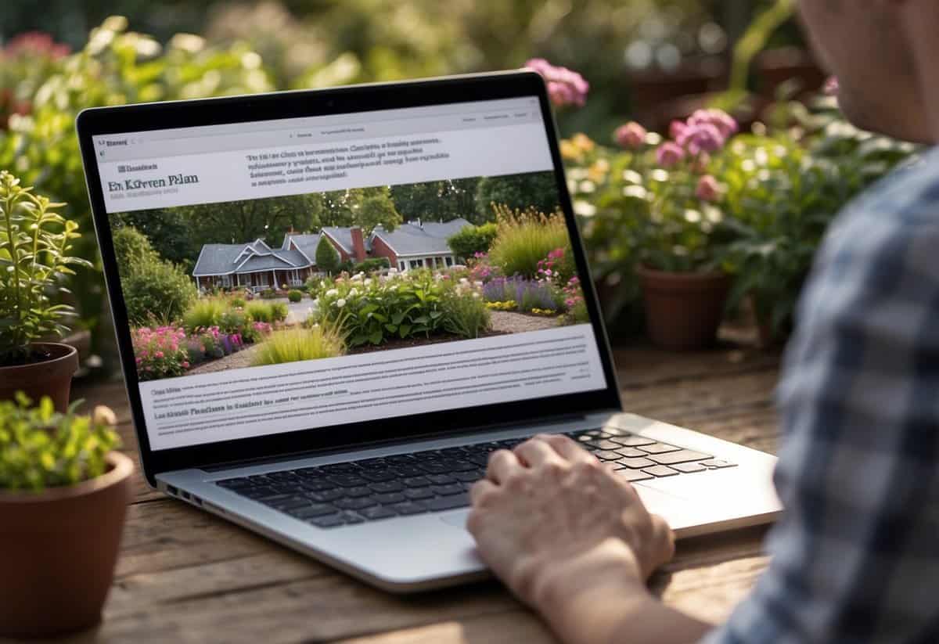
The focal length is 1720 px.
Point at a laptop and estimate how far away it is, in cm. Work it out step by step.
Pixel: (401, 324)
Edges: (86, 169), (767, 521)
Span in the image = √((767 - 86)² + (521 - 169)²) = 767 px
Actual span ≈ 47.0 cm
Depth = focal length · actual span / span in the image = 1720 · 47.0 / 767 = 105.4 cm
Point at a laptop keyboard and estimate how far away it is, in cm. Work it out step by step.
Pixel: (441, 476)
Edges: (216, 483), (727, 461)
Span in the image = √((727 - 216)² + (483 - 461)²) = 511 px
Actual span ≈ 28.9 cm
Depth = focal length · actual span / span in the image = 1720 · 28.9 / 511 = 97.3 cm
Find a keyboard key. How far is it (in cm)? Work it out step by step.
Pixel: (679, 457)
Edges: (649, 457), (710, 455)
Span in the image = √((710 - 649)² + (457 - 455)²) = 61 px
Actual span ≈ 3.6 cm
Depth = focal length · actual span / span in the image = 1720 · 3.6 / 61 = 101.5 cm
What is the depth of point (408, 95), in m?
1.111
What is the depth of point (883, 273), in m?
0.659
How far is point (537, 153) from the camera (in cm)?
113.9
